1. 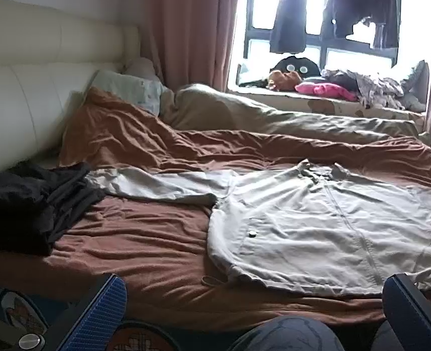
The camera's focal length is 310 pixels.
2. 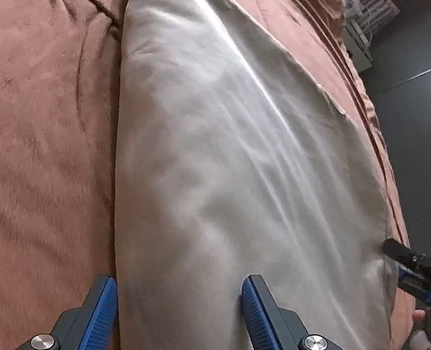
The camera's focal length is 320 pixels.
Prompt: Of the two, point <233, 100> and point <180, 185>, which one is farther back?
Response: Point <233, 100> sits farther back.

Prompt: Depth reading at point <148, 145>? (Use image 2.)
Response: Somewhere near 125 mm.

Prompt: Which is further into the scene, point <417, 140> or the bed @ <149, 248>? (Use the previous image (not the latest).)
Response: Point <417, 140> is further.

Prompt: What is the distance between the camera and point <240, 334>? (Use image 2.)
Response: About 102 mm from the camera.

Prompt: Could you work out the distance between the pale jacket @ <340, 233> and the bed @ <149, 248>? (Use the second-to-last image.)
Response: approx 362 mm

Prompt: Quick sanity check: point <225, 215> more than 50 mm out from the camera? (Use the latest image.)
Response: yes

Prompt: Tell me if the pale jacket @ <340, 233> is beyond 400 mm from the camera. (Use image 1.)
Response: yes

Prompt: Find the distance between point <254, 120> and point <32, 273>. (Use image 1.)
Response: That's roughly 1257 mm.

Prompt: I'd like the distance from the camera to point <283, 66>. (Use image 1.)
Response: 2600 mm, roughly.

